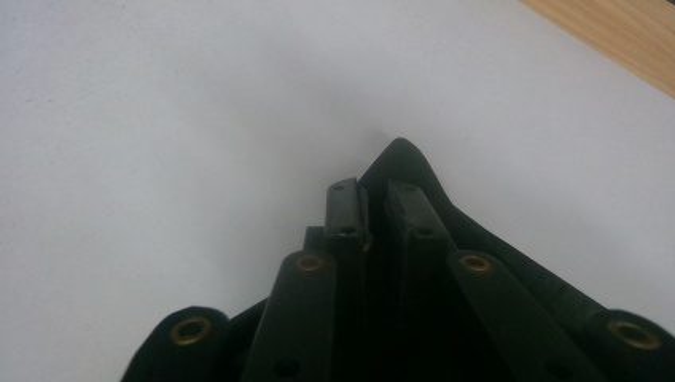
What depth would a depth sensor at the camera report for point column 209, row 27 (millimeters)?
147
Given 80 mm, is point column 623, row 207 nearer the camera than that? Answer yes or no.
no
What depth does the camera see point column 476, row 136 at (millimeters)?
141
